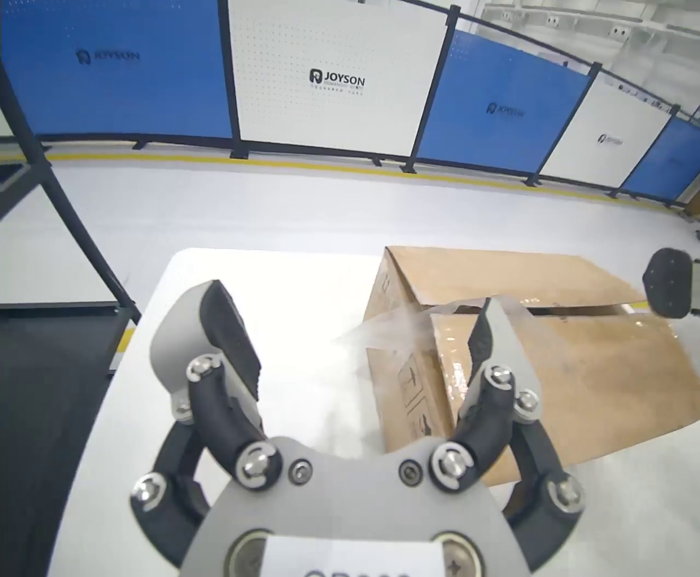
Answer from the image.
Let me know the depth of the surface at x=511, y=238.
It's about 6.4 feet away.
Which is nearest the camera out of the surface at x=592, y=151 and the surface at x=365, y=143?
The surface at x=365, y=143 sits closer.
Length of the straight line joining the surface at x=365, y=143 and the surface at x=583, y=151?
Around 7.6 feet, point to point.
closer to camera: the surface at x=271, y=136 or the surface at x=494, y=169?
The closer one is the surface at x=271, y=136.
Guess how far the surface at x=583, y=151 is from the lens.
Close to 8.4 feet.
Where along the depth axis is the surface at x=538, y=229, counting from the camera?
Depth: 6.9 feet.
